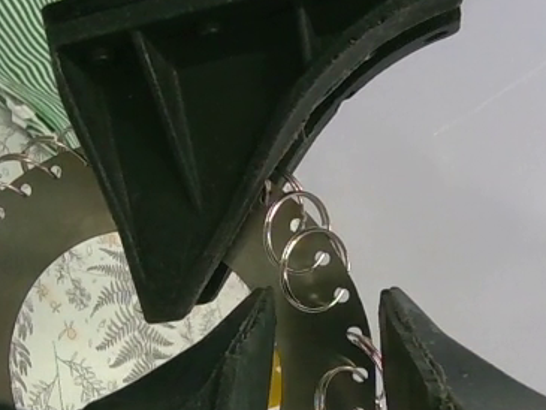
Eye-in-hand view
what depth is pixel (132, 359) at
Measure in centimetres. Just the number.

53.2

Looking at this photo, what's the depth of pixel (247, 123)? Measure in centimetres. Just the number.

14.7

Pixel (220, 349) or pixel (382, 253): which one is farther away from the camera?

pixel (382, 253)

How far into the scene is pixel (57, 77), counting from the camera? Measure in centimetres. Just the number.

15.1

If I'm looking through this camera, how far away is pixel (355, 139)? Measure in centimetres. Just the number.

92.5

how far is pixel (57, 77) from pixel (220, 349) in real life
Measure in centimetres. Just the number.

8.7

